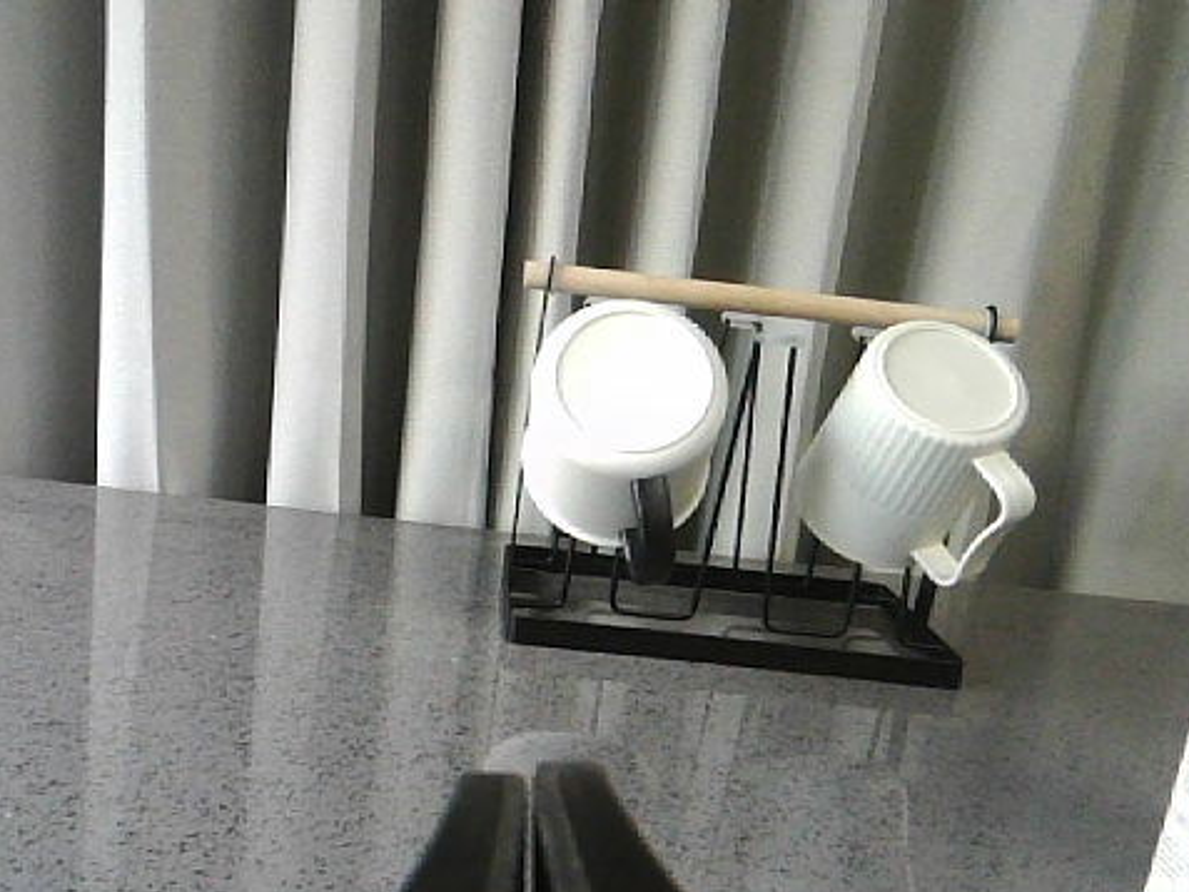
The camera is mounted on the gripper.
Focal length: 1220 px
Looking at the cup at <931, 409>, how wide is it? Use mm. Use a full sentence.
The cup at <931, 409> has a width of 99 mm.
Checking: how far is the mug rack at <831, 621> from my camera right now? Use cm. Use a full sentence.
The depth of the mug rack at <831, 621> is 66.6 cm.
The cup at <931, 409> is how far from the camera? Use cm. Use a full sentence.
Looking through the camera, the cup at <931, 409> is about 53.9 cm away.
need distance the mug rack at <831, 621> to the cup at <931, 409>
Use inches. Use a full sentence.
The direct distance between the mug rack at <831, 621> and the cup at <931, 409> works out to 6.4 in.
